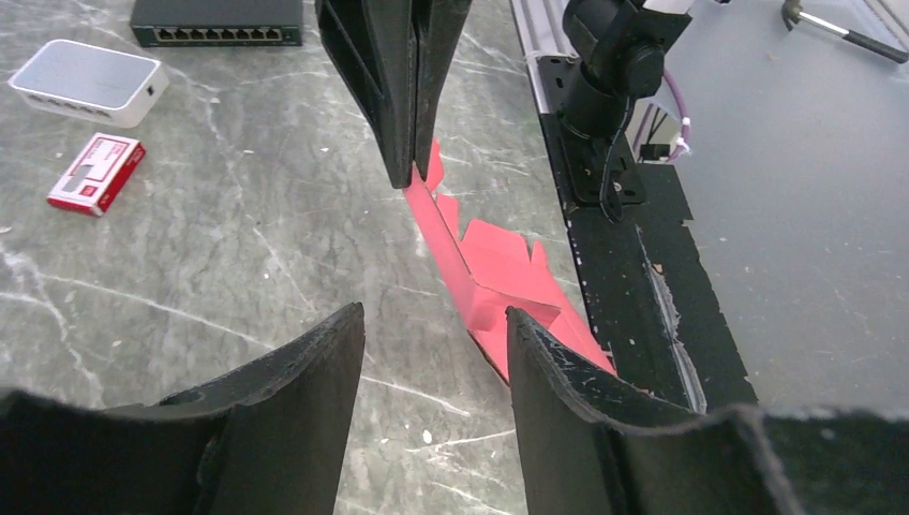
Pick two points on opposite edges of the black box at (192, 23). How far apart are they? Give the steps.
Actual size ≈ 16.1 cm
Edges: (130, 23), (301, 23)
Size in the image = 301 - 130 = 171 px
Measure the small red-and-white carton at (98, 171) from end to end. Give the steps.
Actual size ≈ 7.2 cm
Edges: (72, 209), (122, 138)
Size in the image = √((122 - 72)² + (209 - 138)²) = 87 px
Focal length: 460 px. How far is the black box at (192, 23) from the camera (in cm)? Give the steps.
Depth = focal length × actual size / size in the image = 460 × 16.1 / 171 = 43.3 cm
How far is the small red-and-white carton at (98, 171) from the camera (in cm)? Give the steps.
Depth = focal length × actual size / size in the image = 460 × 7.2 / 87 = 38.1 cm
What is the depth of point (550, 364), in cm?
9.5
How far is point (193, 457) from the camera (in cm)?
5.1
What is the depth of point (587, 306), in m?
0.38
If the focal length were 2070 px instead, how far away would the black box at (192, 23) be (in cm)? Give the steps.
Depth = focal length × actual size / size in the image = 2070 × 16.1 / 171 = 194.9 cm
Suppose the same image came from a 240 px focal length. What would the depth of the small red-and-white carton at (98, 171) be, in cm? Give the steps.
Depth = focal length × actual size / size in the image = 240 × 7.2 / 87 = 19.9 cm
